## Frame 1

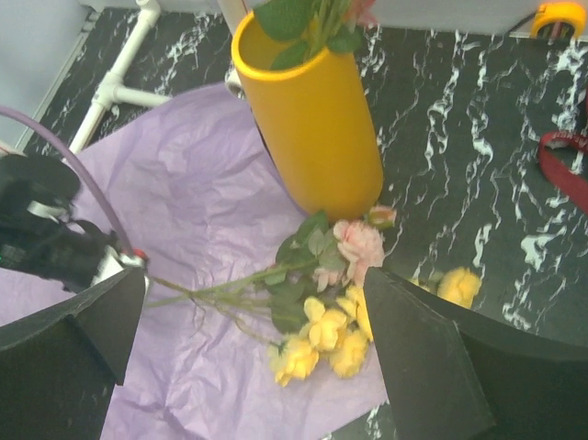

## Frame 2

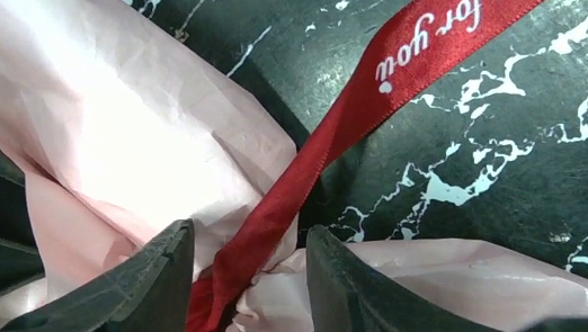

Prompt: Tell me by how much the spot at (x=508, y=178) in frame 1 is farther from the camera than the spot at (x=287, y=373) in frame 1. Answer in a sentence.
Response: Along the optical axis, the spot at (x=508, y=178) in frame 1 is offset behind the spot at (x=287, y=373) in frame 1 by 6.8 cm.

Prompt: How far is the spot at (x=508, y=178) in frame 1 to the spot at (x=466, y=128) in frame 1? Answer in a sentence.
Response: The real-world distance between the spot at (x=508, y=178) in frame 1 and the spot at (x=466, y=128) in frame 1 is approximately 8.5 cm.

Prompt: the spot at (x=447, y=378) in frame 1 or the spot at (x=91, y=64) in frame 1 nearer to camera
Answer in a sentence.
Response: Of the spot at (x=447, y=378) in frame 1 and the spot at (x=91, y=64) in frame 1, the camera is closer to the spot at (x=447, y=378) in frame 1.

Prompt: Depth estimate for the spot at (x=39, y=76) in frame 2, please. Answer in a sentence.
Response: Seen from the camera, the spot at (x=39, y=76) in frame 2 lies at a depth of 14.6 cm.

